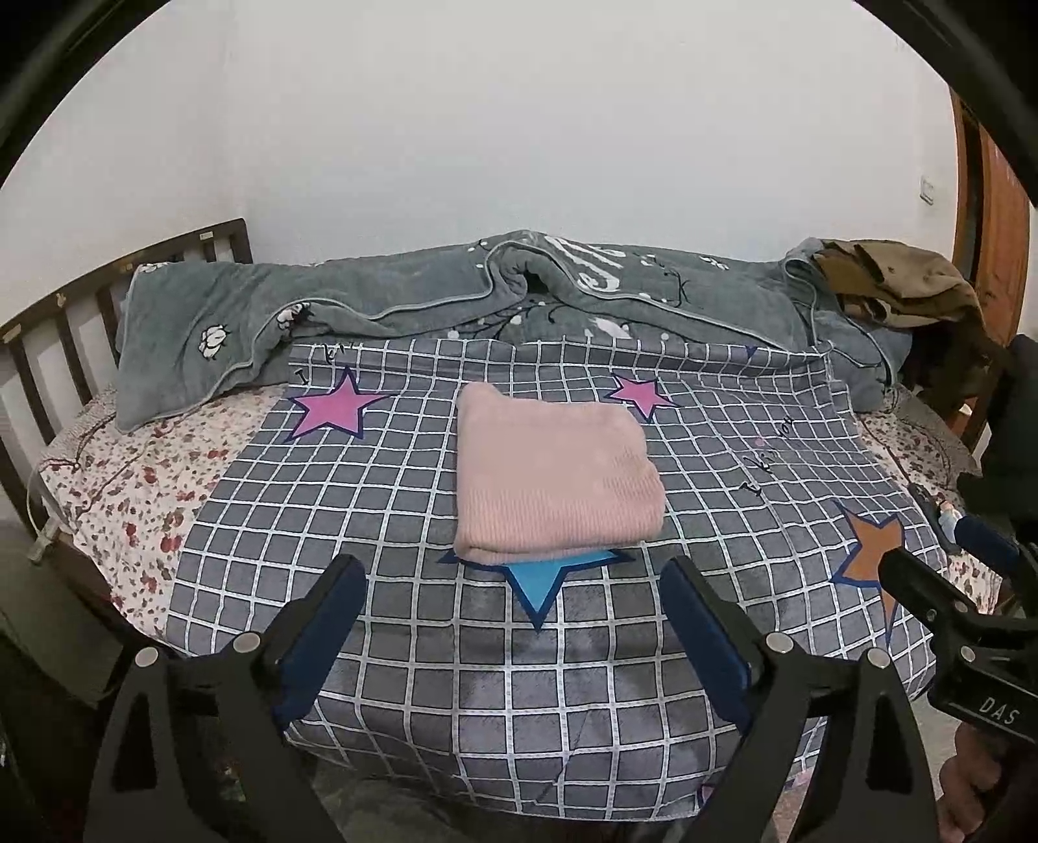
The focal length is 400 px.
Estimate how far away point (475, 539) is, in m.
0.32
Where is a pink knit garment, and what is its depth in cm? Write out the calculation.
Position in the image: (555, 483)
Edges: (456, 472), (659, 476)
Size in pixels = √((659 - 456)² + (476 - 472)²) = 203 px
Real size ≈ 19.1 cm
Distance from the camera = focal length × real size / size in pixels = 400 × 19.1 / 203 = 37.6 cm
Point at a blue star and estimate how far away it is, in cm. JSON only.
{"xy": [538, 578], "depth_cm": 33.9}
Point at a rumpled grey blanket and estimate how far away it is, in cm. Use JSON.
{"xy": [401, 305], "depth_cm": 64.8}
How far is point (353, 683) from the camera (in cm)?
27.3
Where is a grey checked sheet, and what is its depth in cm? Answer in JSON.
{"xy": [584, 681], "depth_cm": 28.1}
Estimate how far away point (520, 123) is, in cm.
74.9
